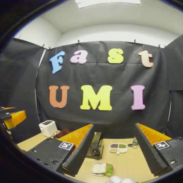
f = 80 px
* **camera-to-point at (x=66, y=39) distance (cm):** 106.3
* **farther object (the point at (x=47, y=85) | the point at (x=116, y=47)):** point at (x=47, y=85)
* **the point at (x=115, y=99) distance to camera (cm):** 80.3
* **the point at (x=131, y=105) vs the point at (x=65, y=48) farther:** point at (x=65, y=48)
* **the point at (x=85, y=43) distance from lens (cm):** 95.4
